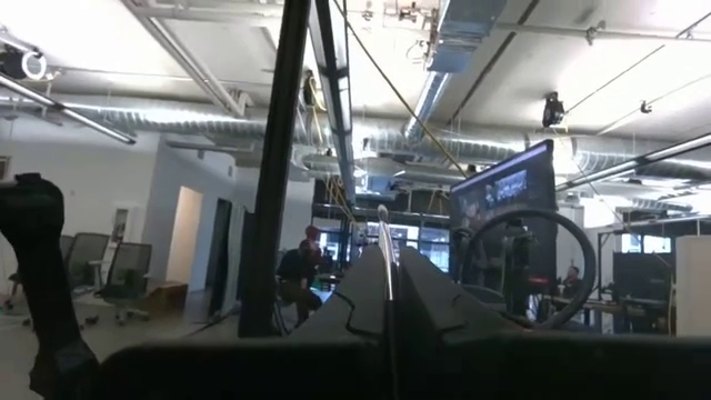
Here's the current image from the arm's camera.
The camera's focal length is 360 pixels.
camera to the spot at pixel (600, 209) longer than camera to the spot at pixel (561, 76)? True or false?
true
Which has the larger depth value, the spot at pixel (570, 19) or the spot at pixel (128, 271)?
the spot at pixel (128, 271)
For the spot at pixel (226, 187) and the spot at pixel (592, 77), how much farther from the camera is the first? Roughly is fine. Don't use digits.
one hundred eighty-six centimetres
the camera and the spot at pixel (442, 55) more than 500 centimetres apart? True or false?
false
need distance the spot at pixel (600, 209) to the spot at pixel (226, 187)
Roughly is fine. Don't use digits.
four hundred seventy-nine centimetres
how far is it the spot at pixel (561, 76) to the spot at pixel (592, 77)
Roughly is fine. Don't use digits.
twenty-six centimetres
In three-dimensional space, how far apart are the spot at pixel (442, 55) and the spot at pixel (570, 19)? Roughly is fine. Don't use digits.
one hundred two centimetres
